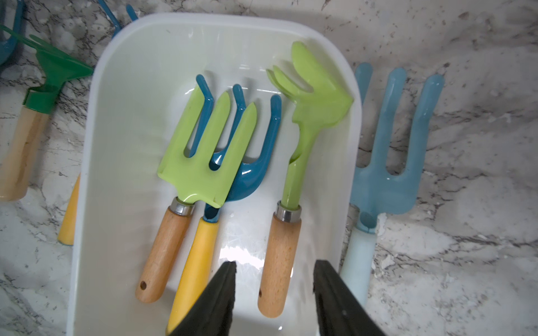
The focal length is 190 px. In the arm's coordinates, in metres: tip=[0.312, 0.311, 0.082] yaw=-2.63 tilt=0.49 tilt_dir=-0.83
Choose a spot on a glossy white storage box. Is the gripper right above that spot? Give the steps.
Glossy white storage box: pixel (171, 47)
Spot straight below the gripper: (275, 252)
Error right in the picture ≈ -0.068 m
Error up in the picture ≈ 0.123 m
Picture right, in the arm's axes = (cos(yaw), sin(yaw)) = (cos(-2.63), sin(-2.63)) = (-0.872, -0.490)
Picture up, in the arm's axes = (-sin(yaw), cos(yaw)) = (0.490, -0.872)
Move = error right × picture right + error up × picture up = -0.068 × (-0.872, -0.490) + 0.123 × (0.490, -0.872) = (0.120, -0.074) m
Goal = tip + move = (0.312, 0.311) + (0.120, -0.074) = (0.432, 0.237) m
Length of the move = √(0.120² + (-0.074)²) = 0.141 m
Lined up (within 0.02 m)? 0.141 ≥ 0.02, so no
